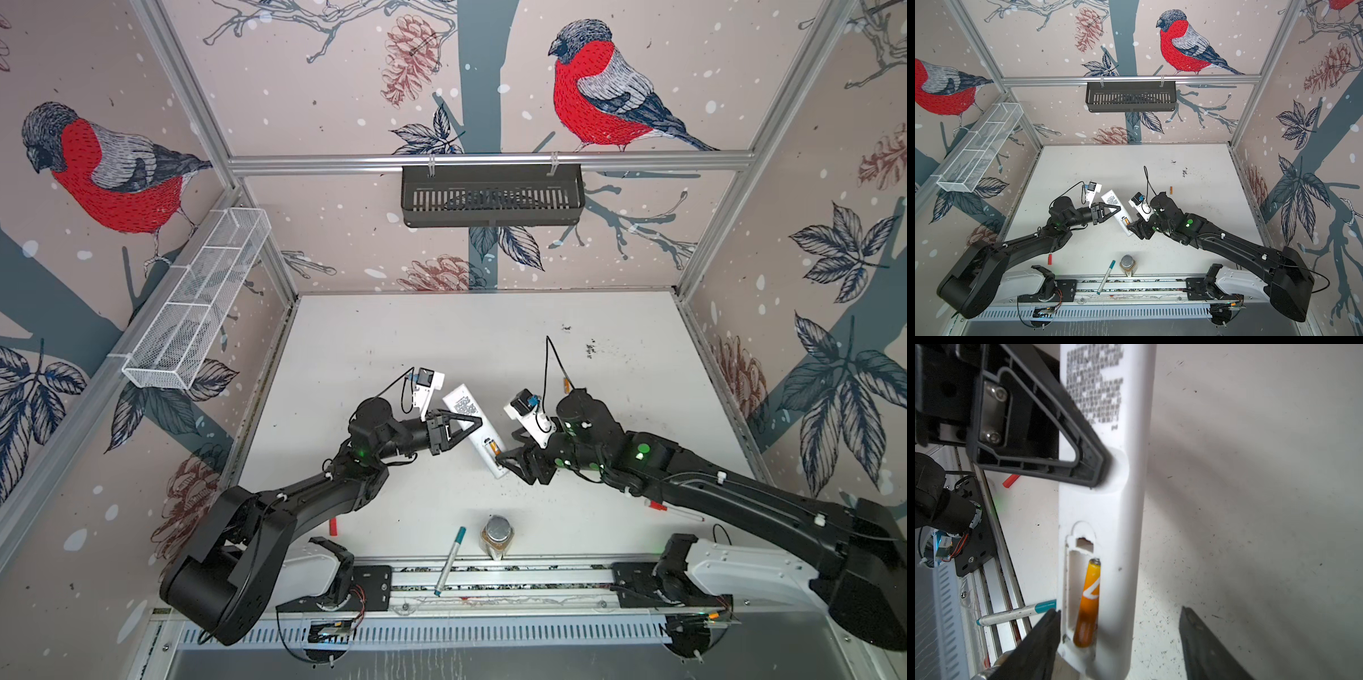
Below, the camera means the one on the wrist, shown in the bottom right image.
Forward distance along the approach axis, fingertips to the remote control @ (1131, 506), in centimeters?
1.4 centimeters
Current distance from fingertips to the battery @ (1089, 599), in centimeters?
1.6 centimeters
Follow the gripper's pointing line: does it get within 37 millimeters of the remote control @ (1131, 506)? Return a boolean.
false
